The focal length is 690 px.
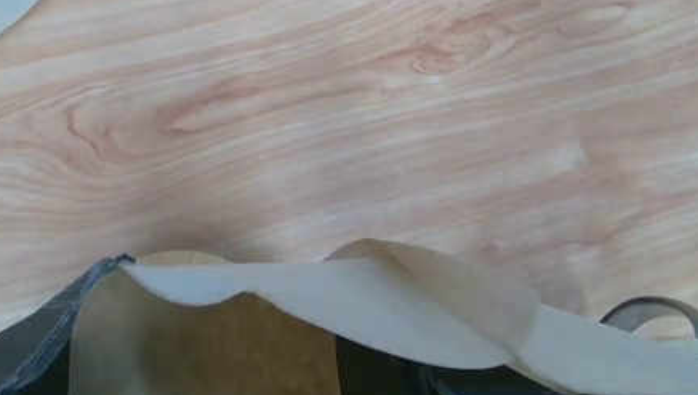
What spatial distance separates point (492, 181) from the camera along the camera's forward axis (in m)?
0.362

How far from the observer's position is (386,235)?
1.119 feet

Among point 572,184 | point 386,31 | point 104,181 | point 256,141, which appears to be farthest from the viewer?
point 572,184

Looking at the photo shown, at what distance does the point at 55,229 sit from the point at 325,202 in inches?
4.94

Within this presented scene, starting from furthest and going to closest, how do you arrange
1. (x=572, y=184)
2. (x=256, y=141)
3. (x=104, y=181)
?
(x=572, y=184), (x=256, y=141), (x=104, y=181)

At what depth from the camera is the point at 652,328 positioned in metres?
0.383

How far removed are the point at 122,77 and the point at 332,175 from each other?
0.357ft

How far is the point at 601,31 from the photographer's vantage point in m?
0.392

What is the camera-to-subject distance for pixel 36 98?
293 millimetres

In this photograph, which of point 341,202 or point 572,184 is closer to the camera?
point 341,202

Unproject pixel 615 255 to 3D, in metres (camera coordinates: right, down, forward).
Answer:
(0.133, 0.029, 0.381)

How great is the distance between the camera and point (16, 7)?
290 millimetres

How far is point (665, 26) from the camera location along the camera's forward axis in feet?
1.331

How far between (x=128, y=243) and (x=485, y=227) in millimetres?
175

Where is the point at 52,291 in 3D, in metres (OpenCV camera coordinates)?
(-0.130, 0.042, 0.287)

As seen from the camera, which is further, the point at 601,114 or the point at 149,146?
the point at 601,114

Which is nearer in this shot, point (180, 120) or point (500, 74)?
point (180, 120)

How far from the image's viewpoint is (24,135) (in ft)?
0.950

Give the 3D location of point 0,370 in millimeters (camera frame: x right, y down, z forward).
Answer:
(-44, 22, 81)

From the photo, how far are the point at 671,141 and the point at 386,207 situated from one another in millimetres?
165

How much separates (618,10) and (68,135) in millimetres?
296

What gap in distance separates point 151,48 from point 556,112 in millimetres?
209

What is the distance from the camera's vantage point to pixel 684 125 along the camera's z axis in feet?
1.322
